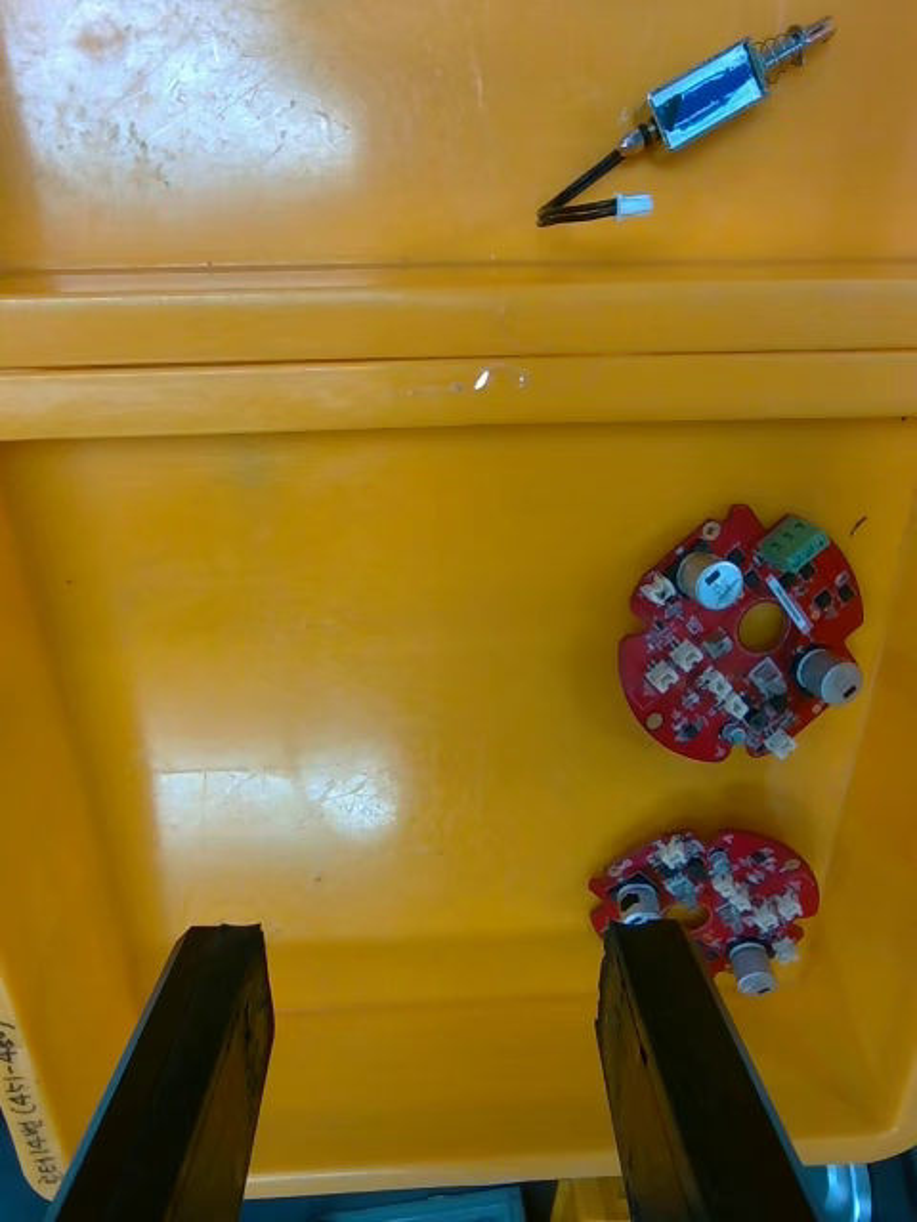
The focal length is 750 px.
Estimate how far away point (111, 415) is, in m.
0.170
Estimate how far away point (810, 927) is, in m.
0.330
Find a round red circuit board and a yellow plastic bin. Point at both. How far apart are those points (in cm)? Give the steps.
Round red circuit board: at (702, 669), depth ≈ 26.0 cm
Yellow plastic bin: at (323, 531), depth ≈ 24.8 cm
Offset in the image plane ≈ 13.7 cm
Depth offset = 26.0 − 24.8 = 1.2 cm
Straight-line distance = √(offset in the image plane² + depth offset²) = √(13.7² + 1.2²) = 13.8 cm
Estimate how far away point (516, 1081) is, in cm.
30.7
